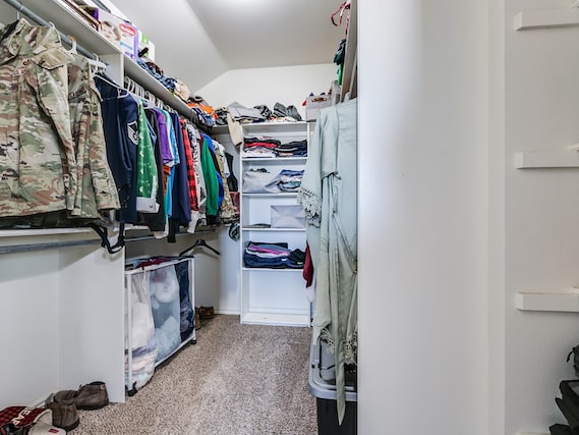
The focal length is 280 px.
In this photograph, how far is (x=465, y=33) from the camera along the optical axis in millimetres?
808

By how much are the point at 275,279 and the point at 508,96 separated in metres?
2.47

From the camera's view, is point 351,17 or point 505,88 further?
point 351,17

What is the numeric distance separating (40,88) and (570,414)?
1870 mm

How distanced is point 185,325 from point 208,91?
7.39ft

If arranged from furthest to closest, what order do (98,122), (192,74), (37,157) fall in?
1. (192,74)
2. (98,122)
3. (37,157)

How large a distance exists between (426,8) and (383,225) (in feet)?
2.11

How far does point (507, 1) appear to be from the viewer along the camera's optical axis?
73 cm

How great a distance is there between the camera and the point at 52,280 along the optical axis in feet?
5.00

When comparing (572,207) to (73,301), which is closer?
(572,207)

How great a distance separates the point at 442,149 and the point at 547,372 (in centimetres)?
65

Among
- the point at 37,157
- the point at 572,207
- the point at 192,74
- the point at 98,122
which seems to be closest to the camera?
the point at 572,207

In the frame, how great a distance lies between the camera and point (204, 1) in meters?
1.93

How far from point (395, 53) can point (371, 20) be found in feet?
0.40

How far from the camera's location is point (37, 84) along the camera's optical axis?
105 cm

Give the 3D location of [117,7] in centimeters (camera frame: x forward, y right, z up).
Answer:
(175, -106, 129)

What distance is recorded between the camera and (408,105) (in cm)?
84

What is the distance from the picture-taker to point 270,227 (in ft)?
8.99

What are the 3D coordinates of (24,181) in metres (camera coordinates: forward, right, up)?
(1.02, -0.94, 0.13)

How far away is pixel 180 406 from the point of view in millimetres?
1457

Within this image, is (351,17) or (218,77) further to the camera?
(218,77)

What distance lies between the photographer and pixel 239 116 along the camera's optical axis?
266cm

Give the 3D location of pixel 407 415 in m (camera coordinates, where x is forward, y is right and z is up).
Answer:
(0.84, 0.35, -0.59)
